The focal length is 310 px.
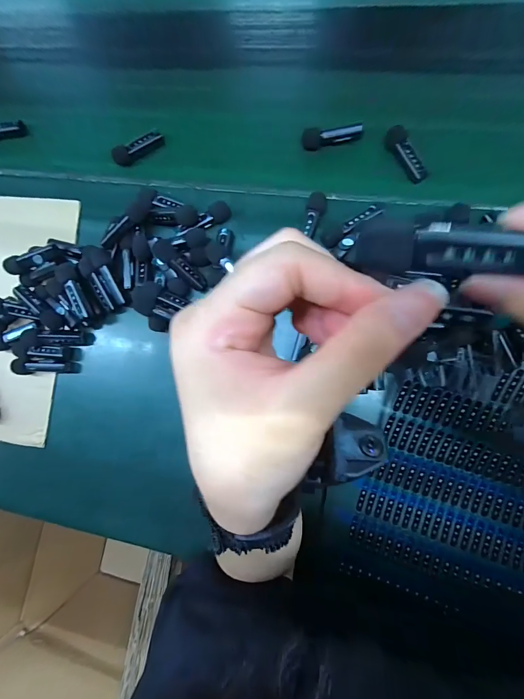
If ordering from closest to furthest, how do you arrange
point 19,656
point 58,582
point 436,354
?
point 436,354
point 19,656
point 58,582

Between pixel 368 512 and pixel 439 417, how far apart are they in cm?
11.6

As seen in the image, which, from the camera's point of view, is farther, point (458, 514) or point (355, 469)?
point (458, 514)

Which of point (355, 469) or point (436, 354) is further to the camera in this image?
point (436, 354)

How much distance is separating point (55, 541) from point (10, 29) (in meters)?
1.07

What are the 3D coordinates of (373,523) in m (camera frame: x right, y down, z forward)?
(0.110, 0.172, 0.310)

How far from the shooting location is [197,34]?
0.81 meters

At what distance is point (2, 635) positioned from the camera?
0.56 m

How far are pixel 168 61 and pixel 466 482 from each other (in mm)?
1137

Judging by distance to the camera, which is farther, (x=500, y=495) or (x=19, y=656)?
(x=19, y=656)

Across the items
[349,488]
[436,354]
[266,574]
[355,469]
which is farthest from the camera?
[349,488]

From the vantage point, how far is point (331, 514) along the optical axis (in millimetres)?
312

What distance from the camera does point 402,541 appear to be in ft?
1.00

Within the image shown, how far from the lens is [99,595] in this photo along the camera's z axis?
2.538 feet

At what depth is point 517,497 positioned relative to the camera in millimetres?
290

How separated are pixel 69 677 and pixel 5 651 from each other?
166 millimetres

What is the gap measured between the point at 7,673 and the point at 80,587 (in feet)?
0.59

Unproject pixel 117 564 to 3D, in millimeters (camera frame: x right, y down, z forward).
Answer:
(-382, 570, 828)

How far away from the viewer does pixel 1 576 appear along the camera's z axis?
0.54 meters

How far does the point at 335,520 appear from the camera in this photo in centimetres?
31.2

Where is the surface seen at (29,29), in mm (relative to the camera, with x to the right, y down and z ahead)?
(-490, -673, 659)

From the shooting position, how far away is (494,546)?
29.1 centimetres

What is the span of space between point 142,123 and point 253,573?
3.380 ft
